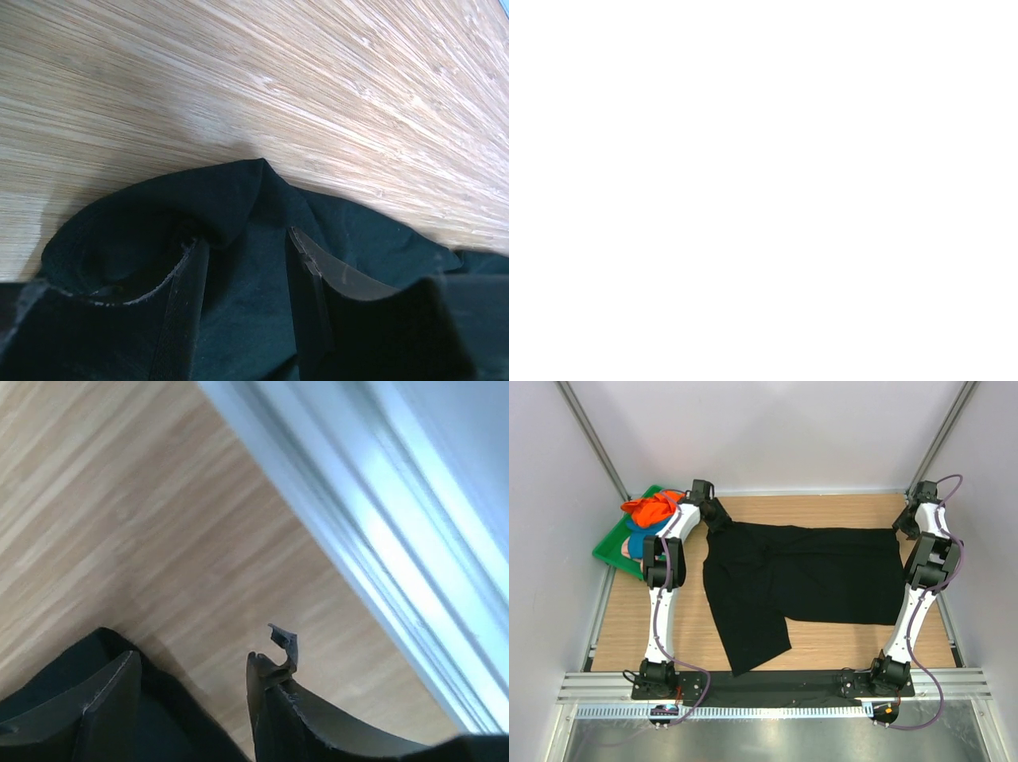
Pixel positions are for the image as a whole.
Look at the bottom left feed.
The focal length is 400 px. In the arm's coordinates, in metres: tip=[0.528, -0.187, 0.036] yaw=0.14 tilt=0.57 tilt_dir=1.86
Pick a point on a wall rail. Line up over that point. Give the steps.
Wall rail: at (381, 523)
Spot straight below the gripper: (195, 646)
Offset right in the image ≈ 0.072 m
Offset up in the image ≈ 0.049 m
Image right, in the arm's axes = (cos(yaw), sin(yaw)) = (cos(0.14), sin(0.14)) = (0.990, 0.140)
Image up, in the arm's axes = (-sin(yaw), cos(yaw)) = (-0.140, 0.990)
Move = offset right × image right + offset up × image up = 0.072 × (0.990, 0.140) + 0.049 × (-0.140, 0.990) = (0.064, 0.059) m
New position = tip + move = (0.528, -0.187) + (0.064, 0.059) = (0.592, -0.128) m
Length of the move = √(0.064² + 0.059²) = 0.087 m
Already lined up (within 0.02 m)? 0.087 ≥ 0.02, so no
